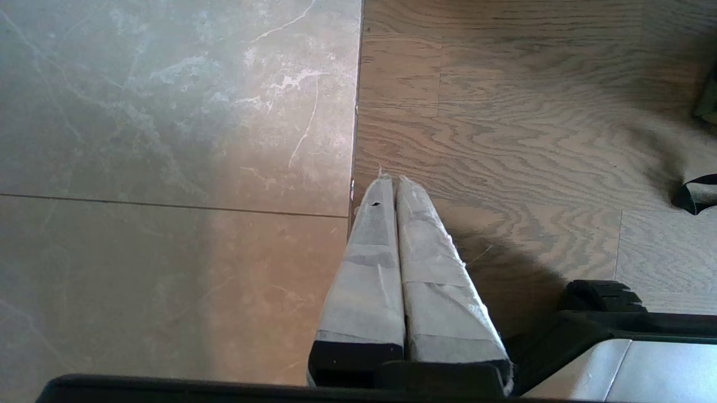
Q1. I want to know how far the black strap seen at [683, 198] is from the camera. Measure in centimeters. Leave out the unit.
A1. 57.5

